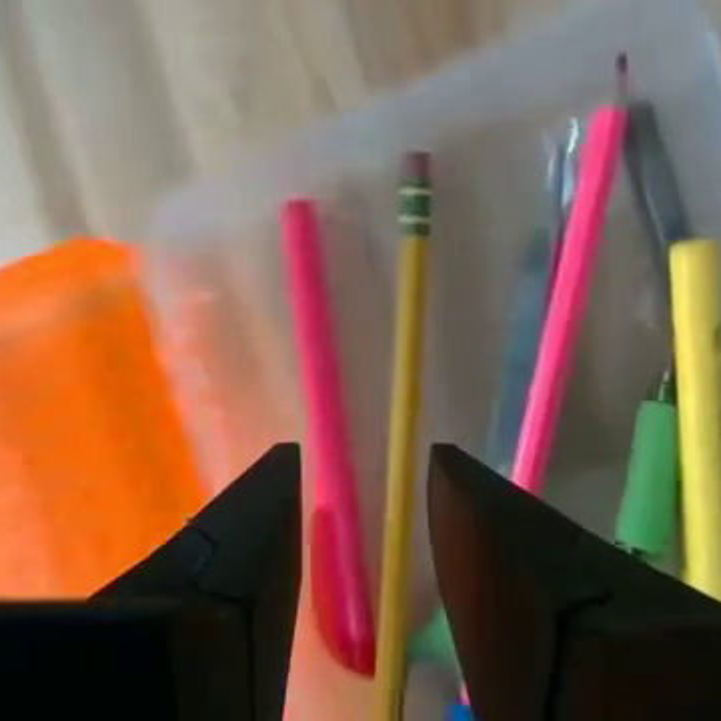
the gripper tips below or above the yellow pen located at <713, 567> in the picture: Above.
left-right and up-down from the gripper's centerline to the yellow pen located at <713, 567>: 7.7 cm right and 3.4 cm down.
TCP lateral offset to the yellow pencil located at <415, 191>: 1.5 cm right.
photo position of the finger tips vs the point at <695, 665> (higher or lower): Higher.
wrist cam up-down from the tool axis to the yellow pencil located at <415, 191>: 4.1 cm up.
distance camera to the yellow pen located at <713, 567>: 14.0 cm.
